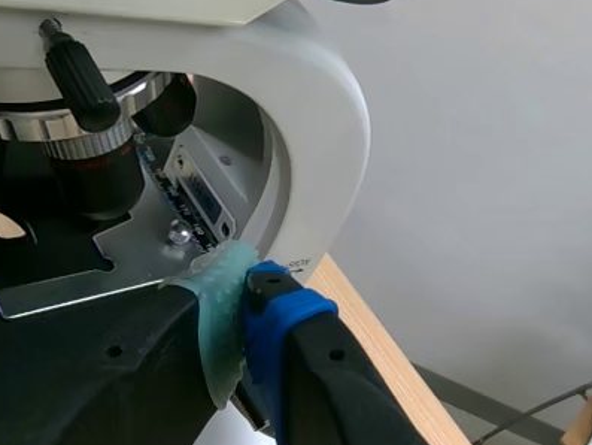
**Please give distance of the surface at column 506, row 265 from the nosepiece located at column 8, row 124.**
about 120.2 centimetres

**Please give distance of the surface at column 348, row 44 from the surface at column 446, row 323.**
about 69.5 centimetres

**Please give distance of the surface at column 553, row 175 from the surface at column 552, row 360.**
about 51.2 centimetres

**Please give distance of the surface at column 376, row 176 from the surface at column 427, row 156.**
about 10.1 centimetres

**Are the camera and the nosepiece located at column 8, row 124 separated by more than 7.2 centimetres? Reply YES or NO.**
YES

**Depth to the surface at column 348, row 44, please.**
about 96.6 centimetres

